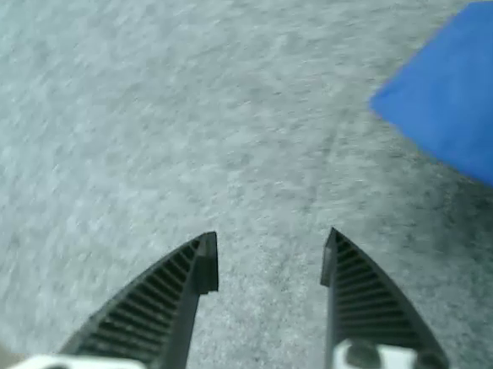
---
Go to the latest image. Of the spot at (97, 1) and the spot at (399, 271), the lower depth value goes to the spot at (399, 271).
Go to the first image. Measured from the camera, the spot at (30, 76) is 34.8 cm away.
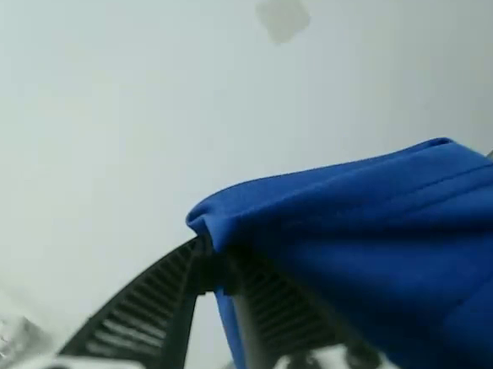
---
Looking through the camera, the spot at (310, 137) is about 55.7 cm away.
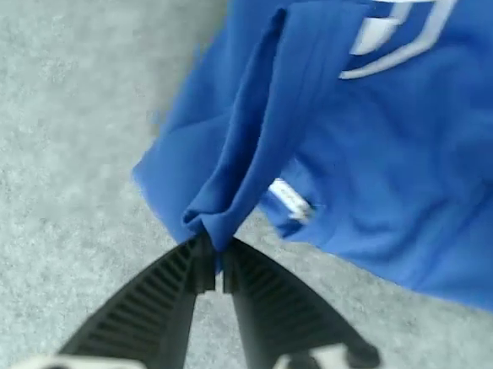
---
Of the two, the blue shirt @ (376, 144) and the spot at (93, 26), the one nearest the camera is the blue shirt @ (376, 144).
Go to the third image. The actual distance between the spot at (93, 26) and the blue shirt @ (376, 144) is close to 20.2 cm.
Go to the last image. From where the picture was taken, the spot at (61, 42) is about 27.0 cm away.
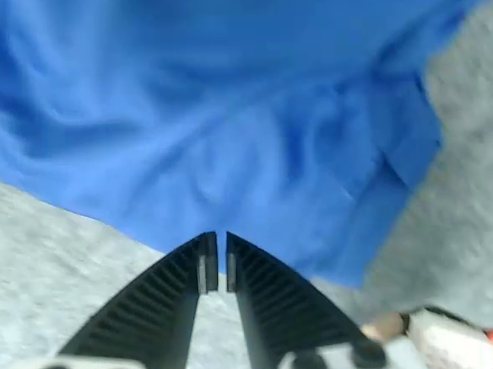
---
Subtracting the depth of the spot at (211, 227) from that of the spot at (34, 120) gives -4.4 cm.
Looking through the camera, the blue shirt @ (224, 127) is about 17.9 cm away.
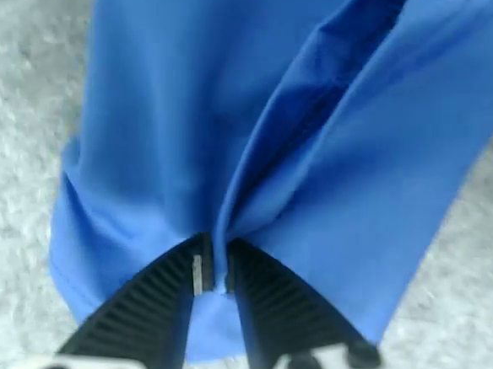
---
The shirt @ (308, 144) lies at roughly 12.5 cm from the camera.
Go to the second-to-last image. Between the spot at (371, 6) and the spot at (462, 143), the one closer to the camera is the spot at (371, 6).
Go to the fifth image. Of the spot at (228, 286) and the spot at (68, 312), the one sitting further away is the spot at (68, 312).
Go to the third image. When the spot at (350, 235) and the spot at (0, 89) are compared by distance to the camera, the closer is the spot at (350, 235).
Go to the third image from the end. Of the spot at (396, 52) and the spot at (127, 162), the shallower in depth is the spot at (396, 52).
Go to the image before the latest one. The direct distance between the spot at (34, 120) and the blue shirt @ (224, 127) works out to 8.0 cm.
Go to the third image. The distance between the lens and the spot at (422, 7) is 19.0 cm.
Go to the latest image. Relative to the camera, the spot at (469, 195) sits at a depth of 14.5 cm.
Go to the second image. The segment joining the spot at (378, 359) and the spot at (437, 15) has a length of 59.9 cm.
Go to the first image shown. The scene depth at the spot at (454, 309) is 23.2 cm.
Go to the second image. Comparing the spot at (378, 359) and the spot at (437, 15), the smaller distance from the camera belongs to the spot at (378, 359).
